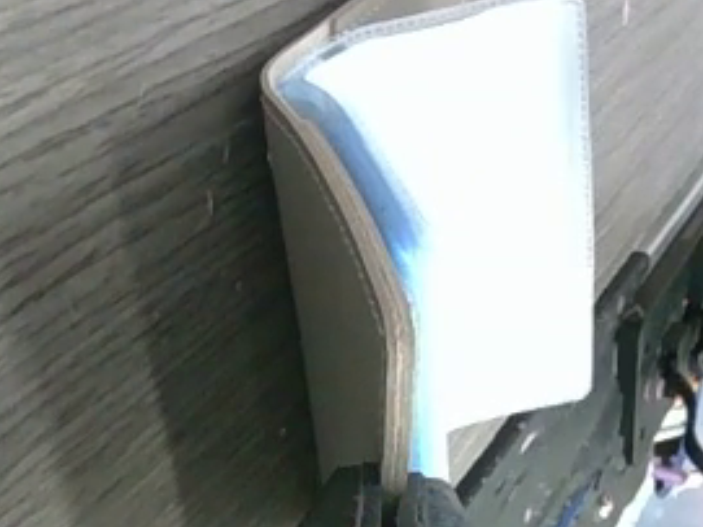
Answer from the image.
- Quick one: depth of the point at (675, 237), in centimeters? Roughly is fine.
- 49 centimeters
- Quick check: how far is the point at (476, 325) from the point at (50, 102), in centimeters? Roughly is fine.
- 11 centimeters
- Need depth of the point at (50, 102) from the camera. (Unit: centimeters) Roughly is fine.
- 15 centimeters
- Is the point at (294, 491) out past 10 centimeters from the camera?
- yes
